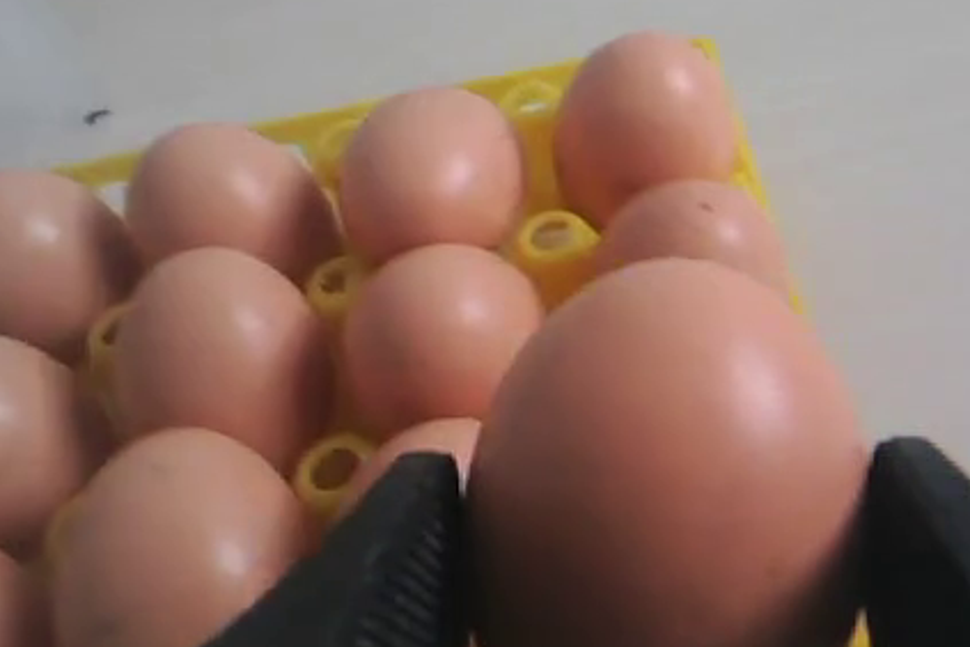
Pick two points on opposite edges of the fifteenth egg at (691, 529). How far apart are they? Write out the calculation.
Physical size ~ 3.6 cm
Opposite edges: (471, 512), (851, 542)
Apparent size = sqrt((851 - 471)**2 + (542 - 512)**2) = 381 px
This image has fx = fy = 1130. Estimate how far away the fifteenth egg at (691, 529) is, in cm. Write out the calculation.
Depth = focal length * physical size / apparent size = 1130 * 3.6 / 381 = 10.7 cm
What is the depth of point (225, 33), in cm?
40.2
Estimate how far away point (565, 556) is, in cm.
10.0
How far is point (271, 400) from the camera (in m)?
0.217
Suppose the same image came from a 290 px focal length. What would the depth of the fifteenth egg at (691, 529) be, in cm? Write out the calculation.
Depth = focal length * physical size / apparent size = 290 * 3.6 / 381 = 2.7 cm
